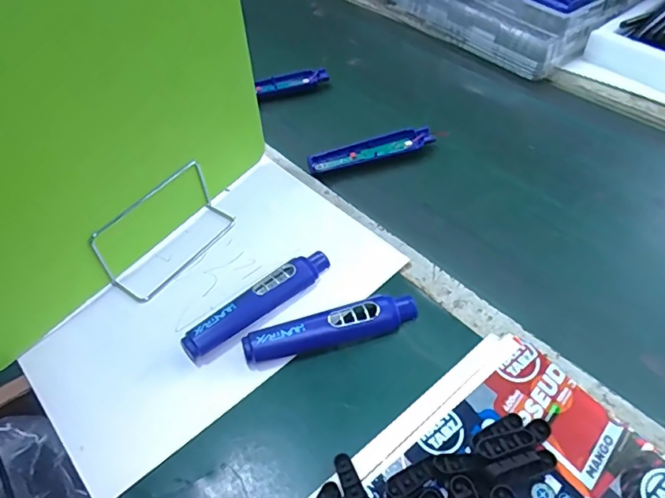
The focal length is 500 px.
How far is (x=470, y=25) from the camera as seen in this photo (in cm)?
82.1

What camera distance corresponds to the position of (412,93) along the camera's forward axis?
2.603 feet

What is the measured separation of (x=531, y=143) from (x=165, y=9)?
495 mm

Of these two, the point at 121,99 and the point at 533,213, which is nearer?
the point at 121,99

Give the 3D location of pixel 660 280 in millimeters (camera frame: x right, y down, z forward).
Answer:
(358, 34, 555)

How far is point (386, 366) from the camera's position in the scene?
470mm

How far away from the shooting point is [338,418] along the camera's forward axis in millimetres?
440

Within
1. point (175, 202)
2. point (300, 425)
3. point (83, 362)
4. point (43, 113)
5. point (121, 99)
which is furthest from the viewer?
point (175, 202)

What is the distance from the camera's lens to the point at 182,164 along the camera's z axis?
543 millimetres

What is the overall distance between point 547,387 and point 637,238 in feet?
0.84

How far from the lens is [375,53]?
85.5cm

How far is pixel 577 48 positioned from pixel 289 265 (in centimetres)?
59.4

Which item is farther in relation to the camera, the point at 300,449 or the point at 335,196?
the point at 335,196

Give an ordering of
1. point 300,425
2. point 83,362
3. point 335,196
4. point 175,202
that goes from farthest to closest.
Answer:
point 335,196 → point 175,202 → point 83,362 → point 300,425

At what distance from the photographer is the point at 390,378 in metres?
0.46

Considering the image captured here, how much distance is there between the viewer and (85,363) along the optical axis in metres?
0.48

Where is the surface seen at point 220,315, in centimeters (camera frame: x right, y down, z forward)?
(-10.9, 6.5, 48.3)

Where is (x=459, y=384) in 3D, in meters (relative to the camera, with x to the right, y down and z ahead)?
(0.113, 0.121, 0.447)

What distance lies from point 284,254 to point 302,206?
6.2 cm

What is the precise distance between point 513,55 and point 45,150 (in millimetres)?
689

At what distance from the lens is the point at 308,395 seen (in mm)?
455

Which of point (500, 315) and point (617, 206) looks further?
point (617, 206)

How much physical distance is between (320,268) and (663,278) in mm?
376
